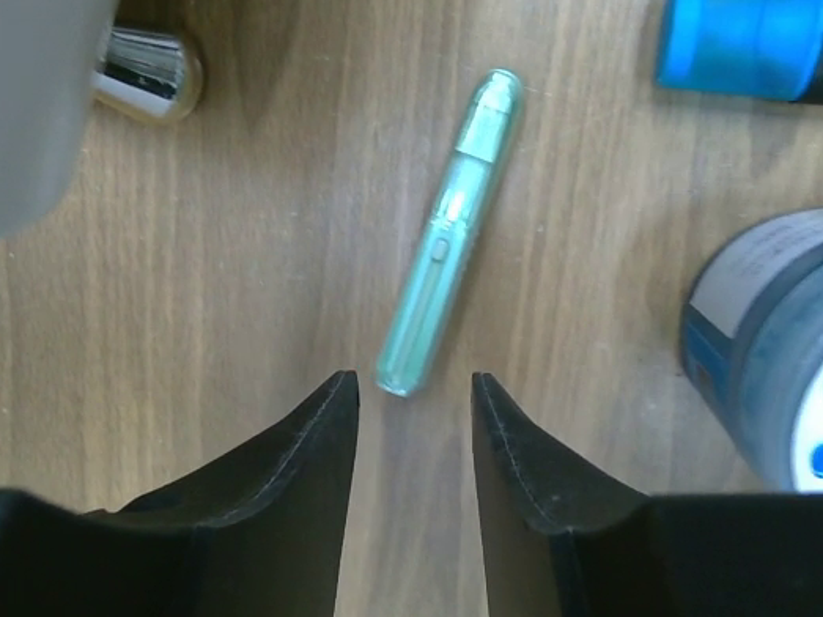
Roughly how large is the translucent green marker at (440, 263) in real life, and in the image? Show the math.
Actual size ≈ 8.5 cm
Edges: (394, 394), (508, 72)
Size in pixels = √((508 − 394)² + (394 − 72)²) = 342 px
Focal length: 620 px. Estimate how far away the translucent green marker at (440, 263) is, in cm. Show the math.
Distance from the camera = focal length × actual size ÷ size in pixels = 620 × 8.5 ÷ 342 = 15.4 cm
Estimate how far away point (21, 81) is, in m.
0.09
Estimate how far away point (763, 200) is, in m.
0.16
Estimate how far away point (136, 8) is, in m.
0.17
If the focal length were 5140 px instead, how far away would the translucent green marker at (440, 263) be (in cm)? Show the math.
Distance from the camera = focal length × actual size ÷ size in pixels = 5140 × 8.5 ÷ 342 = 127.7 cm
